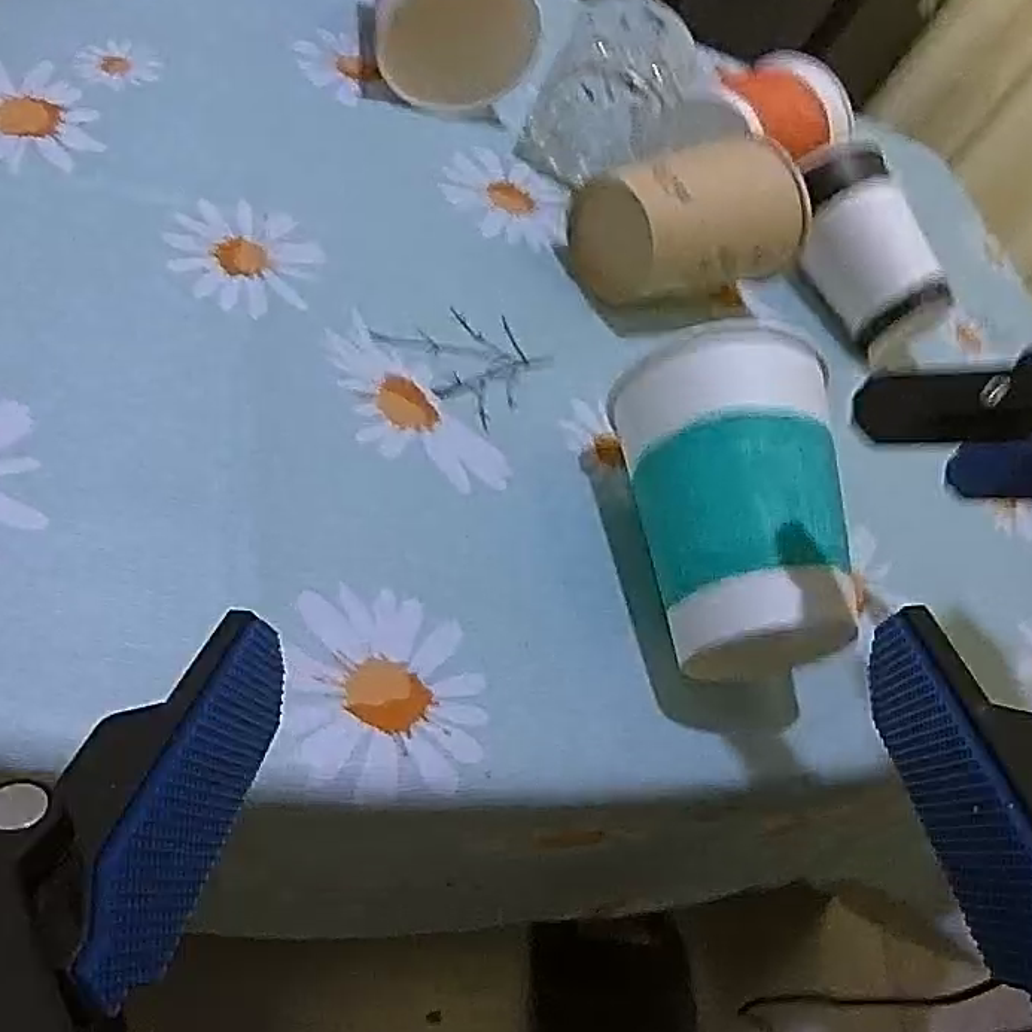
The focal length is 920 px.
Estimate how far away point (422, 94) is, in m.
0.401
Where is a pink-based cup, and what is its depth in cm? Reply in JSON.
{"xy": [457, 30], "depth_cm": 38.5}
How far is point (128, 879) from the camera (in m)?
0.070
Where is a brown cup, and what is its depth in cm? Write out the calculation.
Position in the image: (706, 218)
Edges: (668, 154), (706, 292)
Apparent size = sqrt((706 - 668)^2 + (292 - 154)^2) = 143 px
Real size ≈ 5.8 cm
Distance = focal length * real size / apparent size = 920 * 5.8 / 143 = 37.3 cm
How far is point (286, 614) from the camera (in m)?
0.223
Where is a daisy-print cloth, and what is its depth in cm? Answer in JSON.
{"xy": [20, 311], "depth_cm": 23.6}
